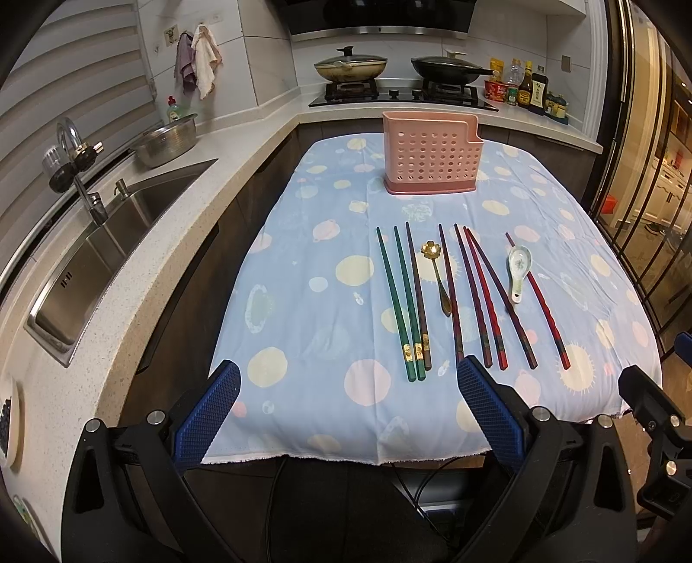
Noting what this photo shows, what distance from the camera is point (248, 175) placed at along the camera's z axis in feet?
1.76

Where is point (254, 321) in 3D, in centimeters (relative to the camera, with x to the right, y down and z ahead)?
(-11.3, 5.0, 31.0)

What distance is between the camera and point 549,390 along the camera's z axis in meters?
0.21

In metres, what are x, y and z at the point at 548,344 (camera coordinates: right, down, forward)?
(0.242, 0.077, 0.246)

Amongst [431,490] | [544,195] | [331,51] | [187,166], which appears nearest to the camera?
[431,490]

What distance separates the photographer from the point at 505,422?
0.216 feet

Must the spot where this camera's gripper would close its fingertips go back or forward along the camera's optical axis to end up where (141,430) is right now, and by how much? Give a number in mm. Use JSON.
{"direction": "back", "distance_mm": 78}

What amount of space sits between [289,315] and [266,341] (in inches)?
1.68

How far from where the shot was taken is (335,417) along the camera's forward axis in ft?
0.76

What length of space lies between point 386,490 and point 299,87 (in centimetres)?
164.4

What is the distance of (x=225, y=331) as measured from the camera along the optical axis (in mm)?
304

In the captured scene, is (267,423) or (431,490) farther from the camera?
(431,490)

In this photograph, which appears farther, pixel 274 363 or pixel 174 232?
pixel 174 232

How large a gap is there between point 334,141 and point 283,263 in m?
0.48

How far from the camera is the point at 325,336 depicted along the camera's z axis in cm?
28.9

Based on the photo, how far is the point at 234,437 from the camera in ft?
0.80

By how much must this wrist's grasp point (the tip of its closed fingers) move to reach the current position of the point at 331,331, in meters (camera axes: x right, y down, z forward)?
(-0.017, 0.021, 0.162)

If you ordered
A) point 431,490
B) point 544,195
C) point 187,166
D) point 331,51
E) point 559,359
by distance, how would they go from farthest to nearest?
point 331,51 > point 187,166 > point 544,195 > point 431,490 > point 559,359

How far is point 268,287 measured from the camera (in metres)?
0.34

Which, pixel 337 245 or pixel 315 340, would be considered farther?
pixel 337 245

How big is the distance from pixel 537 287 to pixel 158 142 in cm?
104.2

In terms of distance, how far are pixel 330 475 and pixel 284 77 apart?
57.03 inches

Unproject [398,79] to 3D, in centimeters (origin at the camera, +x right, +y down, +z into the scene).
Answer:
(27.6, -107.5, 110.1)

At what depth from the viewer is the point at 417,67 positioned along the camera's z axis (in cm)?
86.0

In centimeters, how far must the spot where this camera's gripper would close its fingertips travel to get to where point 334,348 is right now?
15.3

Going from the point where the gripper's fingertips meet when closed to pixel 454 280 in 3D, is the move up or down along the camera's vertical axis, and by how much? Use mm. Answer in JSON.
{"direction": "up", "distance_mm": 35}

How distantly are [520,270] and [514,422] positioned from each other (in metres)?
0.33
